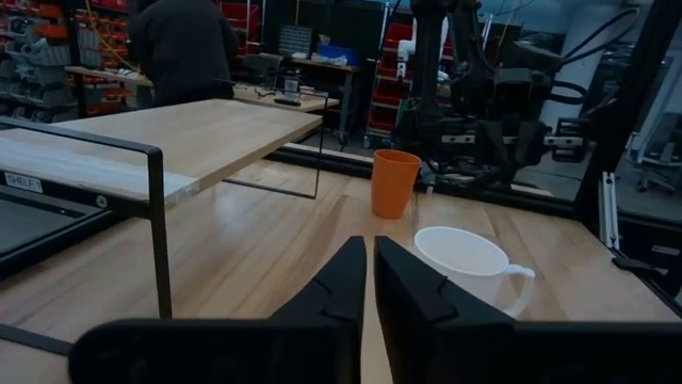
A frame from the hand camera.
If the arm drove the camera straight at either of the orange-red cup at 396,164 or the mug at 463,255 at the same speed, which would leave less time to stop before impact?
the mug

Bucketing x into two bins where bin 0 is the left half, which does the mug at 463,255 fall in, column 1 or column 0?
column 1

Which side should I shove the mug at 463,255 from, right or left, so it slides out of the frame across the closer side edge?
left

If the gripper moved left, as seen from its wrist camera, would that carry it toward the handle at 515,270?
no

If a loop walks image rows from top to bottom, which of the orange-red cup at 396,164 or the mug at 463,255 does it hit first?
the orange-red cup

